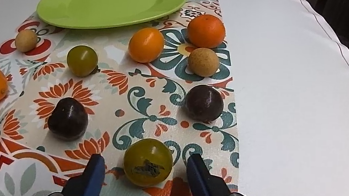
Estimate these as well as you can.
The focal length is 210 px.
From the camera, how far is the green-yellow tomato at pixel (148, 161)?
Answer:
109 mm
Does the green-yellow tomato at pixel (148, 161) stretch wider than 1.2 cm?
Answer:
Yes
